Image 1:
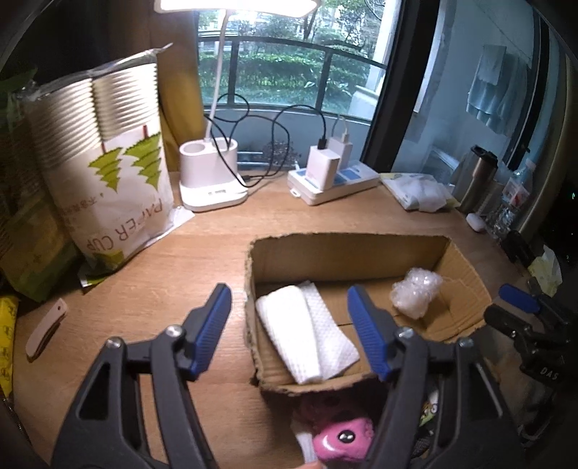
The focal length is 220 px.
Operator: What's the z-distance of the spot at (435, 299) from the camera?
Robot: Depth: 24.1 cm.
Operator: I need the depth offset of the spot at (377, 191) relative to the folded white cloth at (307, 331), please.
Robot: By about 27.2 cm.
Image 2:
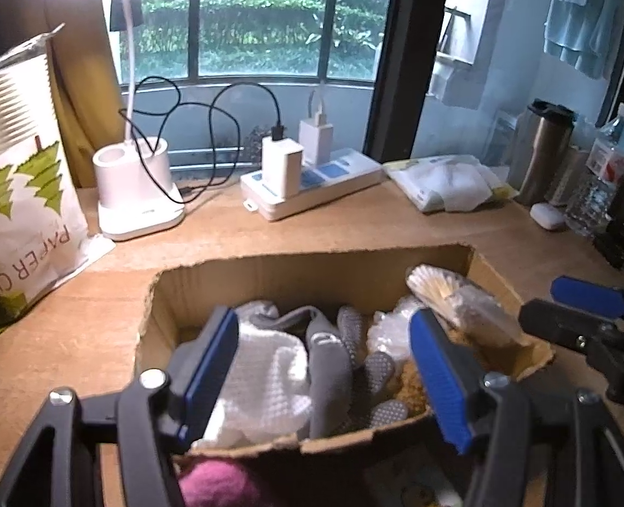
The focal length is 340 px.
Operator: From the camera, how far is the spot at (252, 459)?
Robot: Maybe 13.7 cm.
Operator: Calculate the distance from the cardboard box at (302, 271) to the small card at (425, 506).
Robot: The distance is about 18.5 cm.
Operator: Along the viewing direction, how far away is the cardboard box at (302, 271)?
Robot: Close to 24.9 cm.
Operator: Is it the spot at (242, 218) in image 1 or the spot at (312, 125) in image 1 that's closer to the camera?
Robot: The spot at (242, 218) in image 1 sits closer.
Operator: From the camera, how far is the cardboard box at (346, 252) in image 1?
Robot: It's 22.4 cm away.
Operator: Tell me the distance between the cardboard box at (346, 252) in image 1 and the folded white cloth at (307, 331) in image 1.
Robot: Approximately 10.2 cm.
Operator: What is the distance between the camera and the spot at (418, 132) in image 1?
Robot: Maybe 182.4 cm.
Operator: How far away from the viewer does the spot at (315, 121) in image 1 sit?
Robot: The depth is 171.0 cm.
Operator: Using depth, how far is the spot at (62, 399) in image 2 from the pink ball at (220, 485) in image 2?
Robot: About 9.2 cm apart.
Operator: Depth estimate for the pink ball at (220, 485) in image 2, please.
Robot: Depth: 12.2 cm.
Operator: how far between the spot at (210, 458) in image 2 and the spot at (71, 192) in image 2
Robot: ~26.3 cm
